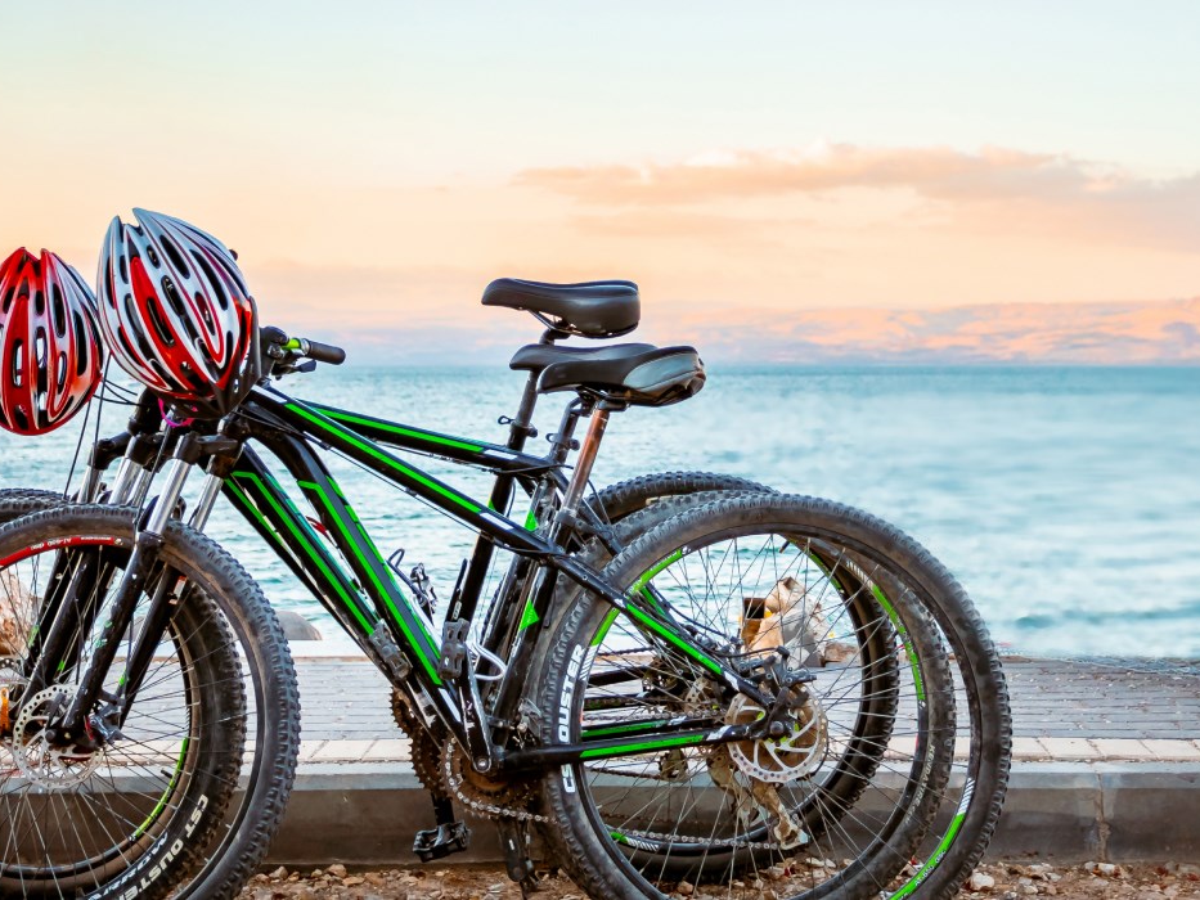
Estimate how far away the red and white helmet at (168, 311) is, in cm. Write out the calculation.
Opposite edges: (177, 218), (177, 402)
Actual size ≈ 34.7 cm
Apparent size = 402 − 218 = 184 px
Focal length ≈ 1770 px
Depth = focal length × actual size ÷ apparent size = 1770 × 34.7 ÷ 184 = 333.8 cm
